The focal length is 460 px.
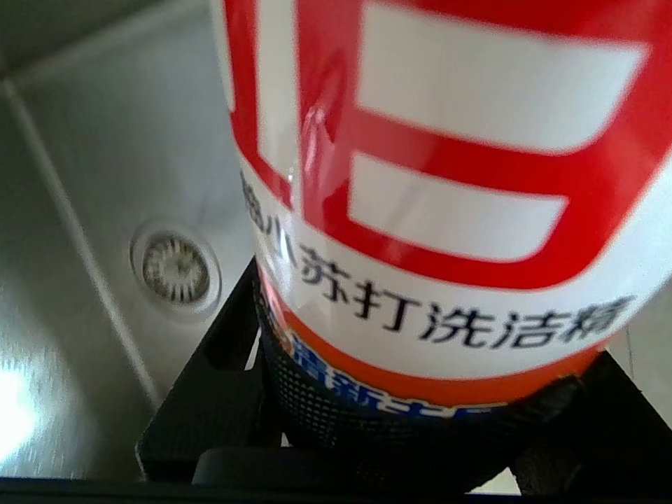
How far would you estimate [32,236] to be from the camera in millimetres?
493

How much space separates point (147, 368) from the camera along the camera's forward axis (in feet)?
1.860

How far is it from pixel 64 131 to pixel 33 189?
0.233ft

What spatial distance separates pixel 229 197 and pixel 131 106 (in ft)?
0.442

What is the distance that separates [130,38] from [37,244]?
0.242 m

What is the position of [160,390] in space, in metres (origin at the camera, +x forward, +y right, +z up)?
(0.569, -0.218, -0.173)

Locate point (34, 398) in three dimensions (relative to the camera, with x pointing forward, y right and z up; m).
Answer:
(0.465, -0.306, -0.149)

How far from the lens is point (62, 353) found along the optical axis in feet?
1.633

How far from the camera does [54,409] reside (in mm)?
479

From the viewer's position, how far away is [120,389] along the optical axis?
55.4 cm

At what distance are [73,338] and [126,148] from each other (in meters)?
0.220

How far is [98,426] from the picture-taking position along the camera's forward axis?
519mm

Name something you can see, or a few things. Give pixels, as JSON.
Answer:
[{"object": "detergent bottle", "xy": [443, 176]}]

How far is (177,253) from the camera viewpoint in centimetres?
50.0

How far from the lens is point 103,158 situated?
19.34 inches

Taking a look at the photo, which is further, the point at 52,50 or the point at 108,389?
the point at 108,389
